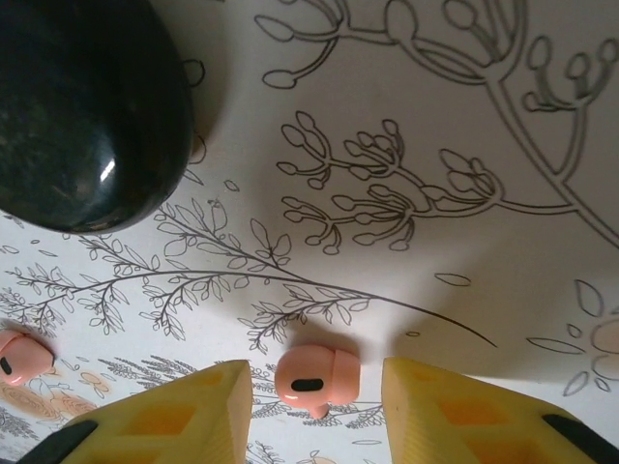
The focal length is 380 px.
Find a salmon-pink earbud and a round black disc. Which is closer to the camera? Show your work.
Salmon-pink earbud: pixel (316, 375), depth ≈ 9.1 cm
Round black disc: pixel (88, 107), depth ≈ 4.9 cm
Compare the depths: 4.9 < 9.1
Closer to the camera: round black disc
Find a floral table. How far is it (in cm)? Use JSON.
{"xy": [464, 145], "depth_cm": 5.9}
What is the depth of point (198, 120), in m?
0.07
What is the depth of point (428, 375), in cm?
7.9
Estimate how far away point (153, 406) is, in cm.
7.0
